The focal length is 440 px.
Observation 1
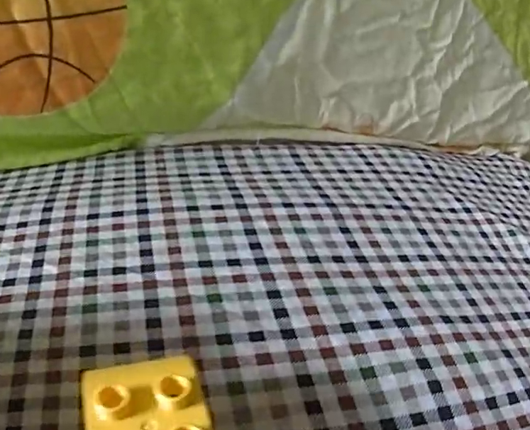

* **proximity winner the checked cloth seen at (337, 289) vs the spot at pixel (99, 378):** the spot at pixel (99, 378)
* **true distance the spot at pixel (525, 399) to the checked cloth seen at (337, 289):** 11 centimetres
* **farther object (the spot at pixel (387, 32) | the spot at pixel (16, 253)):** the spot at pixel (387, 32)
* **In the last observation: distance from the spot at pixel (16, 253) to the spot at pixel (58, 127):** 10 centimetres
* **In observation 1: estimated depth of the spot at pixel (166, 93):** 27 centimetres
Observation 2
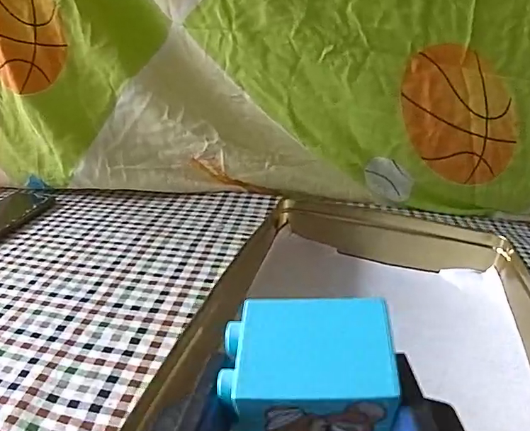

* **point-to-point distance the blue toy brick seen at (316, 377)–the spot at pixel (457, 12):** 45 centimetres
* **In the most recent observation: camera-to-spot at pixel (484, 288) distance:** 32 centimetres
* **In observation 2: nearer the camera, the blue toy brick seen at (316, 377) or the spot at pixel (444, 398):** the blue toy brick seen at (316, 377)
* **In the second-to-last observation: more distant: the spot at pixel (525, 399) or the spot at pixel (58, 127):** the spot at pixel (58, 127)
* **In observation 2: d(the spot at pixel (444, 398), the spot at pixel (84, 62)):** 47 centimetres
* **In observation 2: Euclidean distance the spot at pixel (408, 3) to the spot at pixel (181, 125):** 28 centimetres
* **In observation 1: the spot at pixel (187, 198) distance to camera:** 26 centimetres
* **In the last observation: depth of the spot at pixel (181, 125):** 48 centimetres
